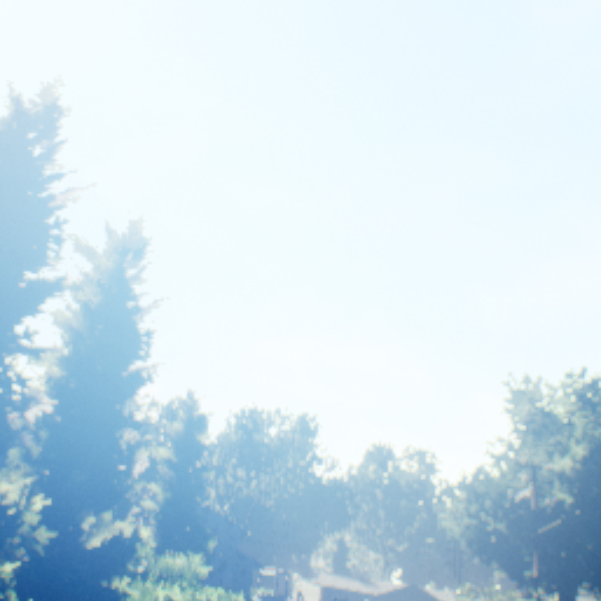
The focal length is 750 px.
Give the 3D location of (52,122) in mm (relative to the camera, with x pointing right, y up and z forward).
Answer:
(-5075, 3667, 14406)

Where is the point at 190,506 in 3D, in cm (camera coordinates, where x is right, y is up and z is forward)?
(-906, -1547, 6195)

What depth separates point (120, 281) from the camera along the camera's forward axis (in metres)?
19.8

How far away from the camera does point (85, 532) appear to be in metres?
19.3

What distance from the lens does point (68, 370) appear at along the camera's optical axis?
732 inches

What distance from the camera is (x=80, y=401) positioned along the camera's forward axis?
60.5 ft

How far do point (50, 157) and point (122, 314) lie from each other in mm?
5595

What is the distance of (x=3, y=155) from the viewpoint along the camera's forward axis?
12947 millimetres

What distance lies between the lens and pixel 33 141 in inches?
576

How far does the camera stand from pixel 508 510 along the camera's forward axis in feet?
216

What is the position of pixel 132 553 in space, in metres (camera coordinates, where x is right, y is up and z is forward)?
(-3.97, -5.56, 18.05)

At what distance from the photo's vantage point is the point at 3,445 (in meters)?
12.6

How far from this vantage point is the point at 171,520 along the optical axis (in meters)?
62.8
